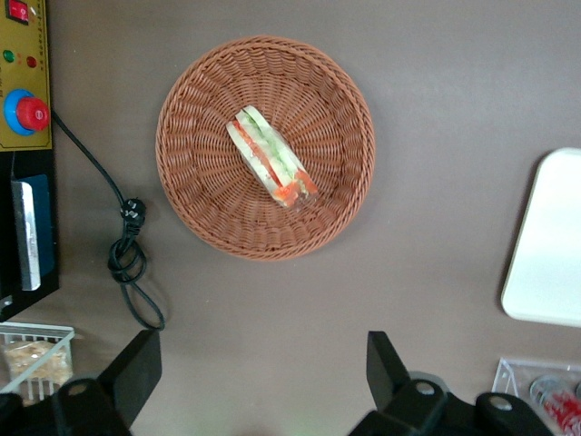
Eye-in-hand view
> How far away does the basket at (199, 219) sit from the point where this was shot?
50.2 centimeters
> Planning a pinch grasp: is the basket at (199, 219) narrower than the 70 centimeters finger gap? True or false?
true
